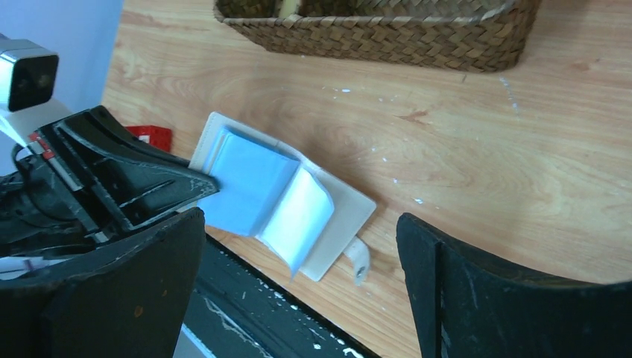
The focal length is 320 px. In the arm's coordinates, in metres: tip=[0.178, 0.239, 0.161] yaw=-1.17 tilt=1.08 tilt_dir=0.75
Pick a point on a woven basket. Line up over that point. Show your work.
Woven basket: at (463, 35)
Where the gripper would land: (401, 212)
Error right in the picture ≈ 0.064 m
Error up in the picture ≈ 0.108 m
Picture right, in the arm's axes = (cos(yaw), sin(yaw)) = (cos(-1.17), sin(-1.17)) = (0.390, -0.921)
Picture up, in the arm's axes = (-sin(yaw), cos(yaw)) = (0.921, 0.390)
Move = error right × picture right + error up × picture up = 0.064 × (0.390, -0.921) + 0.108 × (0.921, 0.390) = (0.124, -0.017) m
Goal = tip + move = (0.178, 0.239) + (0.124, -0.017) = (0.302, 0.222) m
Length of the move = √(0.124² + (-0.017)²) = 0.125 m
Already lined up (within 0.02 m)? 0.125 ≥ 0.02, so no
